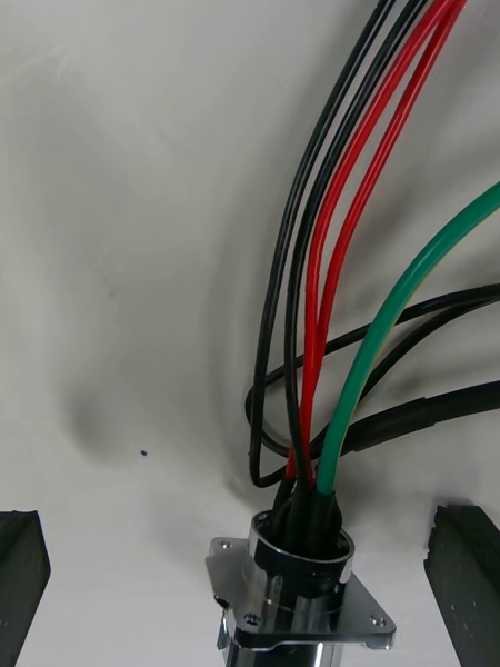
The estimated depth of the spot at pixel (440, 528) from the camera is 0.10 m.
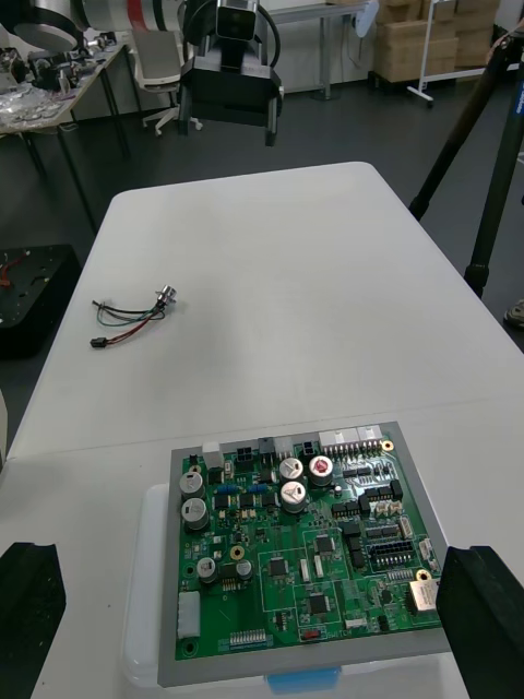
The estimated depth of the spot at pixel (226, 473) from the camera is 0.34 m.
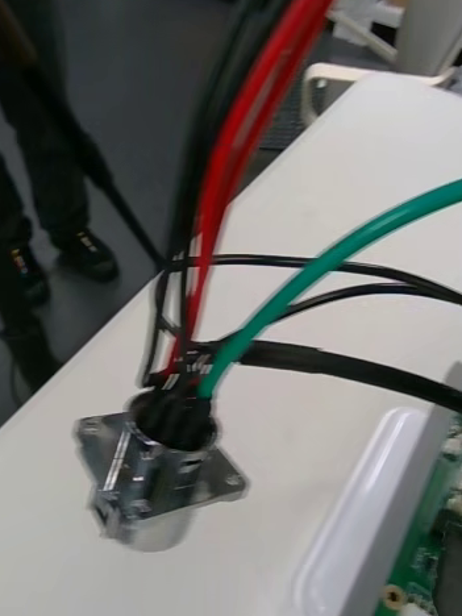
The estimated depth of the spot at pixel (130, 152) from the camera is 1.83 m.
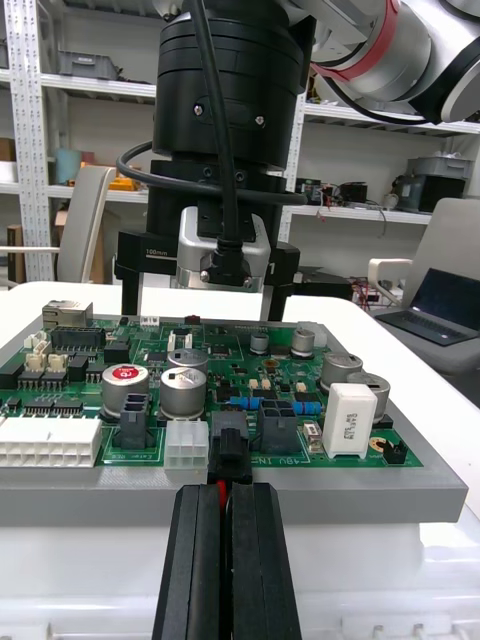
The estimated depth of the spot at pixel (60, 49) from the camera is 2.39 m.
